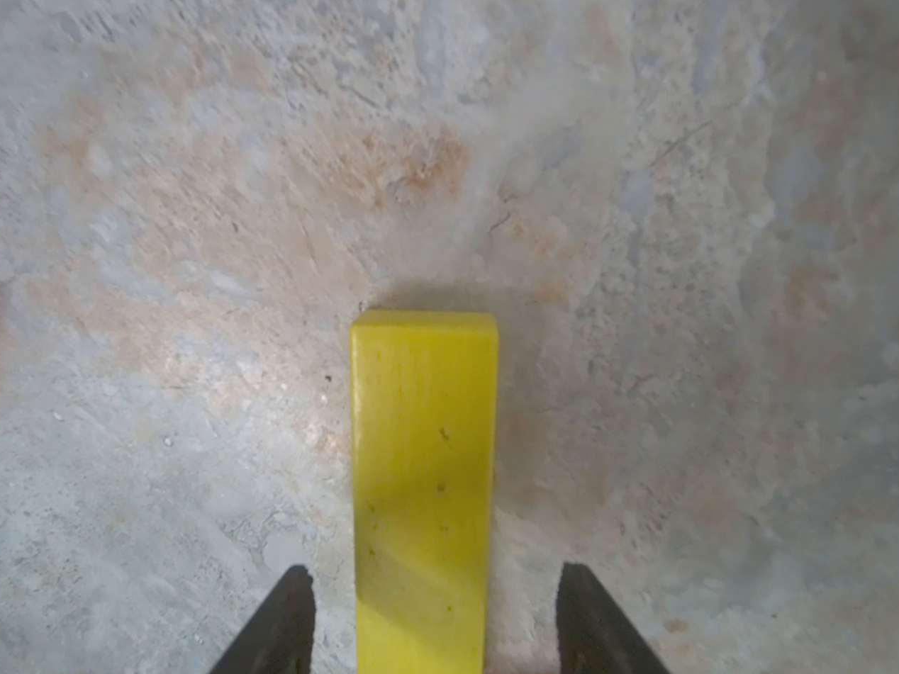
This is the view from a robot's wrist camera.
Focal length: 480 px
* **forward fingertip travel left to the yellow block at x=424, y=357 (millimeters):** 17
